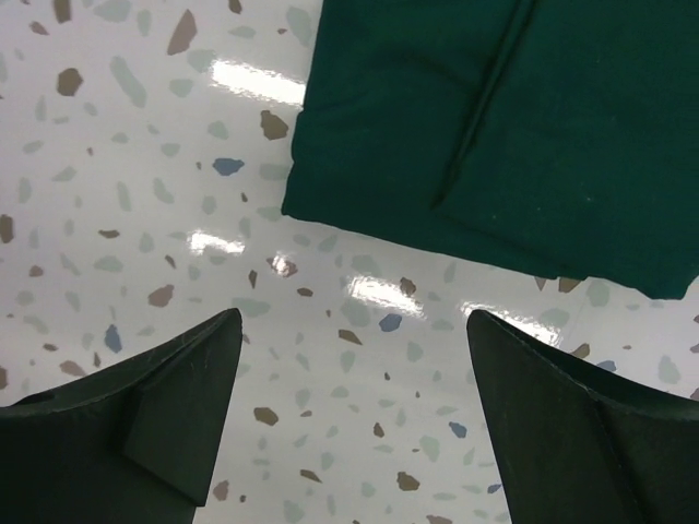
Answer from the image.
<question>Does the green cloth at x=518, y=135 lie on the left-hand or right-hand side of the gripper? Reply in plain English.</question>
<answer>With respect to the fingers, the green cloth is located on the right.</answer>
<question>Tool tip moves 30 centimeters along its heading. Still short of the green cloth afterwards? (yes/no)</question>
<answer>no</answer>
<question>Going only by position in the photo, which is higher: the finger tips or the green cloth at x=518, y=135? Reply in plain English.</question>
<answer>In the photo, the green cloth at x=518, y=135 appears higher than the finger tips.</answer>
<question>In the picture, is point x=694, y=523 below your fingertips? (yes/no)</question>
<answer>Yes.</answer>
